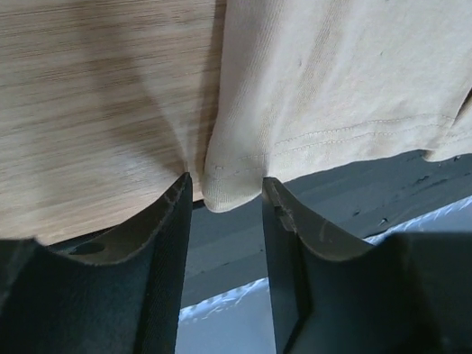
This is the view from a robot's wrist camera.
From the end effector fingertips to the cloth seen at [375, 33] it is 8.2 centimeters.
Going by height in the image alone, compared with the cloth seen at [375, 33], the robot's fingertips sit lower.
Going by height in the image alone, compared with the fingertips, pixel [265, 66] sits higher.
